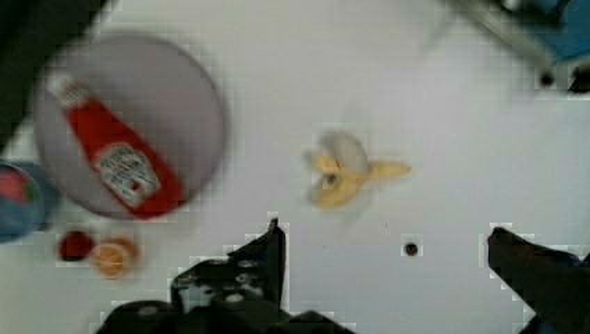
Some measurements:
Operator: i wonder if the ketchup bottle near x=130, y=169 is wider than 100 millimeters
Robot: No.
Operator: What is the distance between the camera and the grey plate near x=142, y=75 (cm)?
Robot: 54.9 centimeters from the camera.
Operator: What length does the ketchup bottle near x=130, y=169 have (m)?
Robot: I'd put the ketchup bottle near x=130, y=169 at 0.212 meters.
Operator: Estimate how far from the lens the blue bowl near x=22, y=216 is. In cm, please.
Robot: It's roughly 52.3 centimeters from the lens.
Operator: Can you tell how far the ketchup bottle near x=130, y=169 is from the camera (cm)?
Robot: Approximately 49.3 centimeters.
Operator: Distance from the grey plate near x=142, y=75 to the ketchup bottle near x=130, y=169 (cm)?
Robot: I get 13.1 centimeters.
